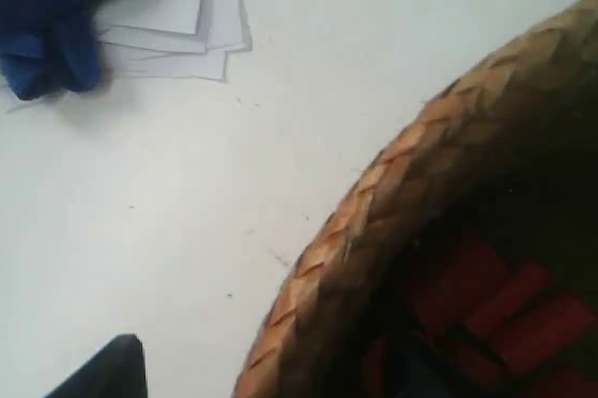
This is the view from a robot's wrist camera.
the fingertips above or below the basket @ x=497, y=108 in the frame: below
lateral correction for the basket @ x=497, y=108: right
